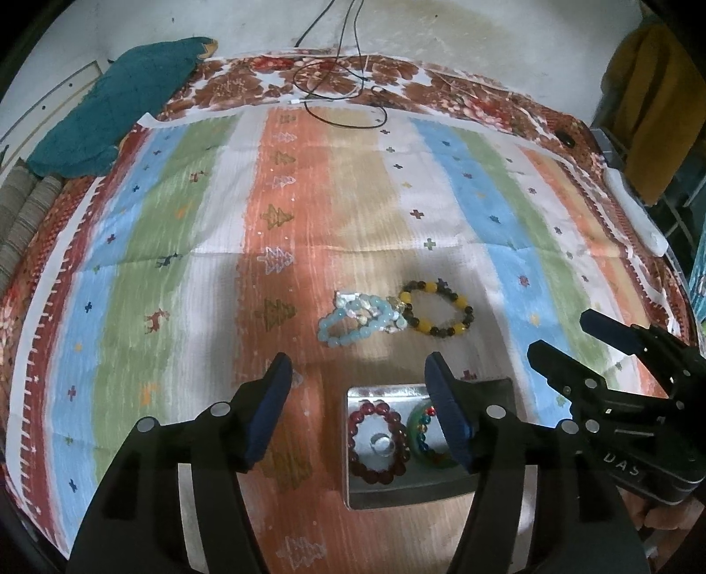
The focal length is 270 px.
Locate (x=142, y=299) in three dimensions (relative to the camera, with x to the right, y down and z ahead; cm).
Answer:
(-24.7, 0.9, 23.9)

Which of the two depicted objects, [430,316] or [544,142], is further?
[544,142]

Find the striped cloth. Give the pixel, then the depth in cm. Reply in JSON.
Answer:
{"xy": [145, 247], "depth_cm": 27.2}

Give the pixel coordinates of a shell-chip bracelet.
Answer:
[368, 309]

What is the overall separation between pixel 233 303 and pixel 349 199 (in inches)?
8.18

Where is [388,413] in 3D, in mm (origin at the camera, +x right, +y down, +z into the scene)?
(27, 110, 228)

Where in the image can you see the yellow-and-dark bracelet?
[437,309]

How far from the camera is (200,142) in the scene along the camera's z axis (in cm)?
39.2

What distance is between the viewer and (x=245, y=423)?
0.07m

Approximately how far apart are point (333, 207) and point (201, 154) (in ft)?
0.90

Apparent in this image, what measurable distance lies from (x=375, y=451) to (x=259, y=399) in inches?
6.85

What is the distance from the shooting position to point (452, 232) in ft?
1.17

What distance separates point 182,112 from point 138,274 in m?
0.49

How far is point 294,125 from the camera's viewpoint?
1.443ft

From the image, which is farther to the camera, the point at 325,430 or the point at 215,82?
the point at 215,82

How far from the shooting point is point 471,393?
8.3 centimetres

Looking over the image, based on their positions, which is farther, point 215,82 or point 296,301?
point 215,82

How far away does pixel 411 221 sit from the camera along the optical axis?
0.35m

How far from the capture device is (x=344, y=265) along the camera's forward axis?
30.4 cm

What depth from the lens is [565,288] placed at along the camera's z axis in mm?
347
